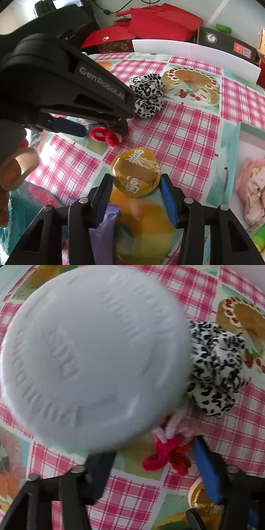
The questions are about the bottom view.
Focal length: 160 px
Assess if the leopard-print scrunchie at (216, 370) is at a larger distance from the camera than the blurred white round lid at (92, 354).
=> yes
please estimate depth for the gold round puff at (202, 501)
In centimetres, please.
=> Along the camera's viewing axis, the gold round puff at (202, 501) is 10.5 cm out.
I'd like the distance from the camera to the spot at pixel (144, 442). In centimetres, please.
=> Relative to the camera, the spot at pixel (144, 442) sits at a depth of 12.7 cm.
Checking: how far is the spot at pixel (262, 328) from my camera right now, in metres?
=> The spot at pixel (262, 328) has a depth from the camera of 0.139 m.
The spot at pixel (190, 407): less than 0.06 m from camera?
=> no
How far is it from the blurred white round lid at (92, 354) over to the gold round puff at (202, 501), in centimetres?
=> The straight-line distance between the blurred white round lid at (92, 354) and the gold round puff at (202, 501) is 13.8 cm.
